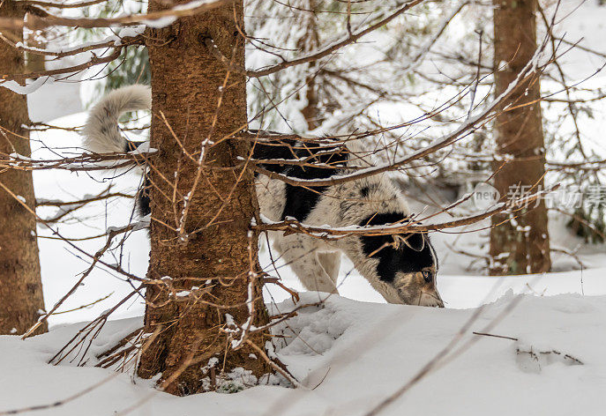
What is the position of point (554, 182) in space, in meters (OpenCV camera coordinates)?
(3.34, -0.35, 17.54)

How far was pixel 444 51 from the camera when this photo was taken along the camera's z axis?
56.6ft

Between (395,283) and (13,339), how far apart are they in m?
3.90

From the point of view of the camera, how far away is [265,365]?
18.1 feet

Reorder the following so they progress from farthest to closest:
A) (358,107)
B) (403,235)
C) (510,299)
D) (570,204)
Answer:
(570,204) > (358,107) > (403,235) > (510,299)

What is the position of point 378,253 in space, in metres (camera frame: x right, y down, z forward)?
(0.54, 0.33, 9.47)

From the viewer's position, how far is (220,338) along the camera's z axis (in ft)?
17.7

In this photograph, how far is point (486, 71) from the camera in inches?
710

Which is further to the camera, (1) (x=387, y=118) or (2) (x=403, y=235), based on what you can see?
(1) (x=387, y=118)

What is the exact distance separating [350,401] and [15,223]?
310 cm

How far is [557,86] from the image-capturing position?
2409 cm

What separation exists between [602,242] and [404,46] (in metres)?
4.19

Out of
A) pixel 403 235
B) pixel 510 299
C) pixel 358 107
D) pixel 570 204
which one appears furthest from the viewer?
pixel 570 204

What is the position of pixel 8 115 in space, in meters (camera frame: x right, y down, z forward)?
(-1.65, -0.52, 7.42)

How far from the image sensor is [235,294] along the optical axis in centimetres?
544

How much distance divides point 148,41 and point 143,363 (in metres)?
1.33

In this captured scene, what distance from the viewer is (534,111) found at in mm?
13631

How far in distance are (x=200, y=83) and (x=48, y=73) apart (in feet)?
1.98

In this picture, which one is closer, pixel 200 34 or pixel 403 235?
pixel 200 34

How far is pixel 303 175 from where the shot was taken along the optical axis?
9897 millimetres

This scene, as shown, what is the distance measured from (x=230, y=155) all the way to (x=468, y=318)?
1.52 meters

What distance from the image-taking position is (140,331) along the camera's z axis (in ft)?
18.9

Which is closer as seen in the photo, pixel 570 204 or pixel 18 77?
pixel 18 77
